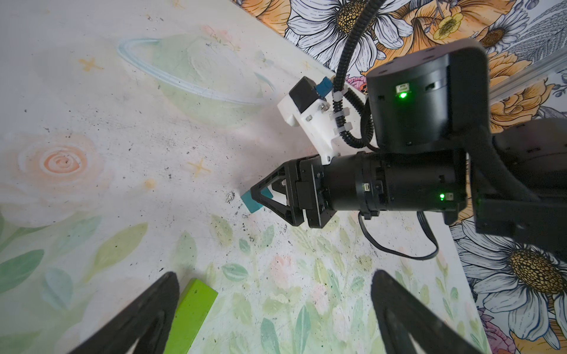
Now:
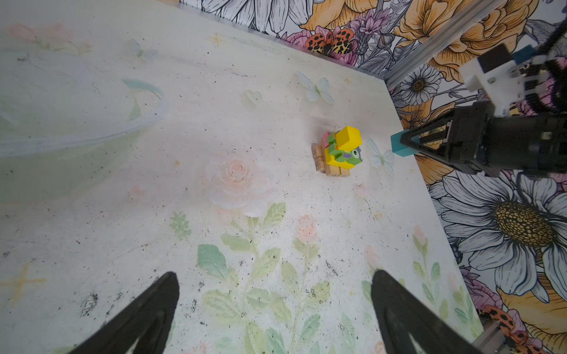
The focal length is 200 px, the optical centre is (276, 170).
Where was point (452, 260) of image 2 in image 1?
[469, 292]
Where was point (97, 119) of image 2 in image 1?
[241, 91]
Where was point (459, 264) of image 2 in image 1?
[474, 302]
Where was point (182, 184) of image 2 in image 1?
[283, 148]
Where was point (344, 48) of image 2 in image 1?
hidden
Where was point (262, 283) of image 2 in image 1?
[327, 235]
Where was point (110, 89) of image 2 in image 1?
[248, 75]
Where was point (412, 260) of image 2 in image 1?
[434, 275]
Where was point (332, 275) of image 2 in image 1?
[374, 254]
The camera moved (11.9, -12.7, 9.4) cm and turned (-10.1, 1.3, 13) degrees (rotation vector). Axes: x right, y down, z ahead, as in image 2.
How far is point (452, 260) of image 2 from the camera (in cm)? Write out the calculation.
In image 1: (469, 292)
Lens distortion: small, but non-square pixels can throw off triangulation
Depth by eye ~ 51.5 cm
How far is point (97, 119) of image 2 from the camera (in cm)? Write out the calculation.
In image 1: (241, 91)
Lens distortion: small
Corrected for the turn = (241, 91) rotated by (10.1, -1.3, -13) degrees = (210, 58)
Disparity in x = 210 - 97 = 113 px
Pixels from centre = 210 - 276 = -66 px
Depth = (focal length * move right - pixels from centre * move ahead) / disparity = (200 * 11.9 - (-66) * 9.4) / 113 = (2380 - (-620.4)) / 113 = 3000.4 / 113 = 26.6 cm
